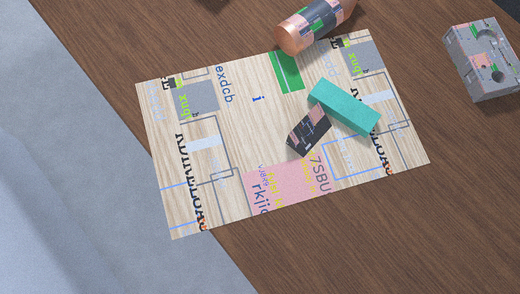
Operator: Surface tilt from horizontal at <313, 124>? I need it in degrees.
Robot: 46
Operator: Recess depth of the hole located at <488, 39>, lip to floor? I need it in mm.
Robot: 9
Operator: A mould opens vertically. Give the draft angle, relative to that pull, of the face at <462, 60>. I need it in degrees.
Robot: 0
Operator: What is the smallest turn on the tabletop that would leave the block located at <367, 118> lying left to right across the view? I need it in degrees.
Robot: 36
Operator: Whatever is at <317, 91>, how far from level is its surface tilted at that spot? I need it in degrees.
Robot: 0
